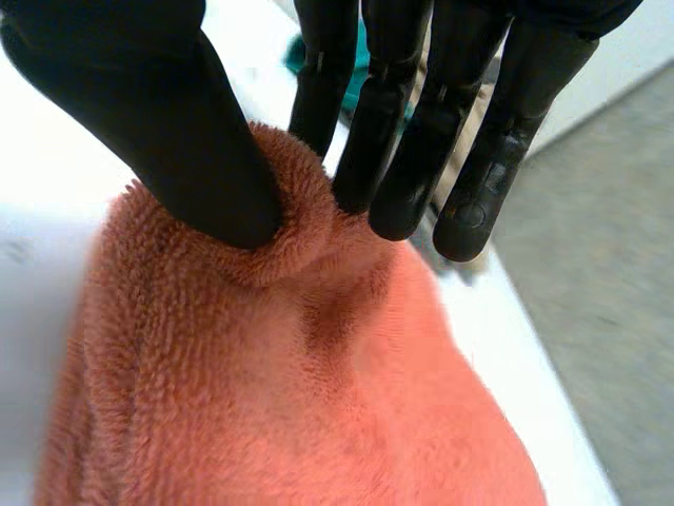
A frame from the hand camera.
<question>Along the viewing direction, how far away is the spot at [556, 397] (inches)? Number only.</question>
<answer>21.8</answer>
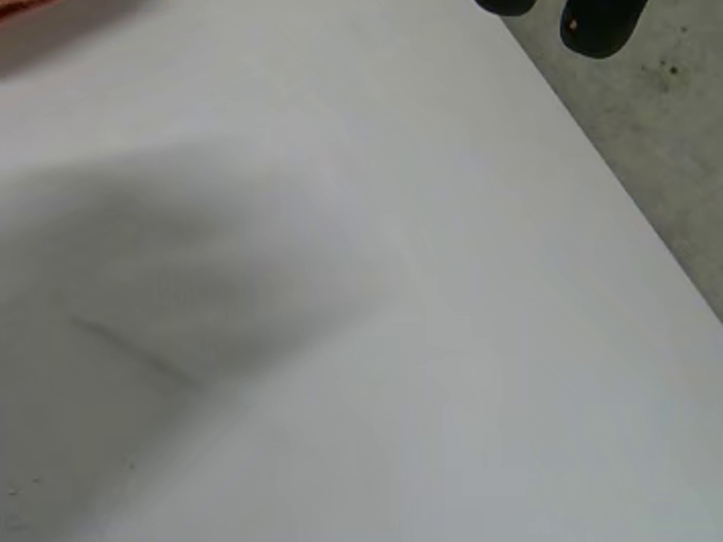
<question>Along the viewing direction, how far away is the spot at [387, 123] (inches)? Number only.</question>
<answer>16.0</answer>
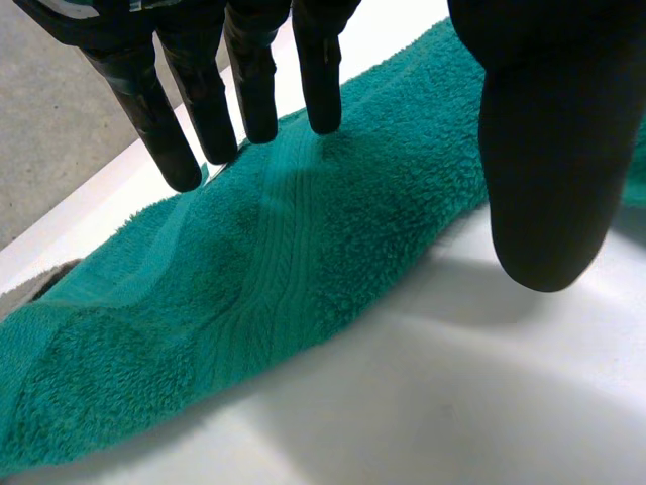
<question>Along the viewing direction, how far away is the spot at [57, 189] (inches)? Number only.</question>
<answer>20.3</answer>
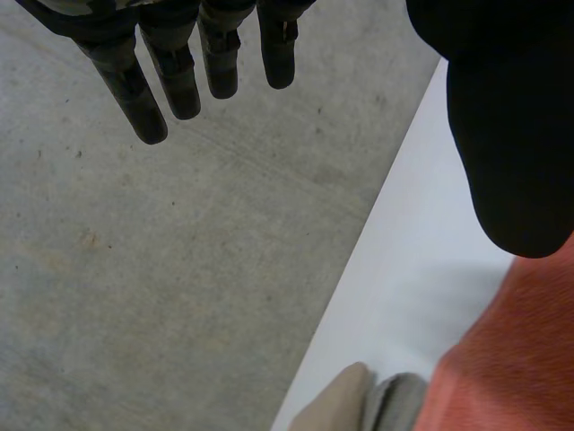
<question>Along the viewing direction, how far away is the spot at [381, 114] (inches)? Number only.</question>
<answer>26.3</answer>
